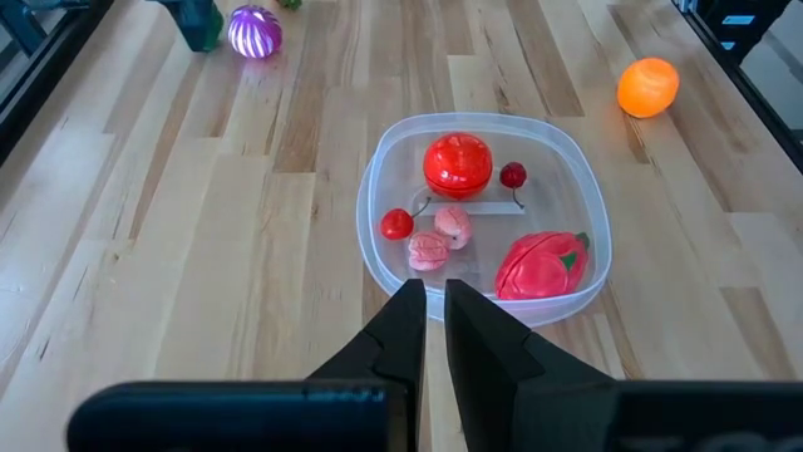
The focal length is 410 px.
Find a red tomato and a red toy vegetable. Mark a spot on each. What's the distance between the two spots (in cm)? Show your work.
Red tomato: at (458, 163), depth ≈ 30.4 cm
Red toy vegetable: at (542, 269), depth ≈ 26.6 cm
Gap across the image ≈ 9.0 cm
Depth gap = 30.4 - 26.6 = 3.8 cm
Distance = sqrt(gap across the image^2 + depth gap^2) = sqrt(9.0^2 + 3.8^2) = 9.8 cm
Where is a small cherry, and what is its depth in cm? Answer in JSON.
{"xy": [515, 173], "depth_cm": 33.8}
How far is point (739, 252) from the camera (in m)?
0.334
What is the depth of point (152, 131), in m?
0.390
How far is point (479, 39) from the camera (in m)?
0.490
